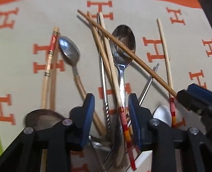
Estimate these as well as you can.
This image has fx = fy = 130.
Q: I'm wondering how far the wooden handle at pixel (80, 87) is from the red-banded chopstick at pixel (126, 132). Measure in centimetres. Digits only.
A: 8.3
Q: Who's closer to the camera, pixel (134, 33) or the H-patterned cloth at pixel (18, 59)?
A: H-patterned cloth at pixel (18, 59)
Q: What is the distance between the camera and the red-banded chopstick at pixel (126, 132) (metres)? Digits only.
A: 0.159
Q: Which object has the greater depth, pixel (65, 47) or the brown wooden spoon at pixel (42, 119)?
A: pixel (65, 47)
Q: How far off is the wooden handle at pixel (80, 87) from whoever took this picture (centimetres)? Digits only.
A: 17.4
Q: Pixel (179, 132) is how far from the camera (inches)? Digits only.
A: 2.7
